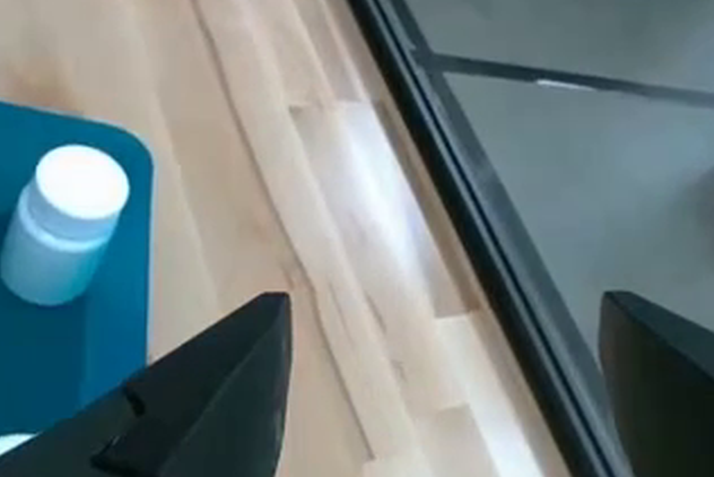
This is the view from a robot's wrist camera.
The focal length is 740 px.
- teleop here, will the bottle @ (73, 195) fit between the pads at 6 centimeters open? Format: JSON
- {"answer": true}
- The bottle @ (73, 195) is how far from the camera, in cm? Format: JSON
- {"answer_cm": 28.4}
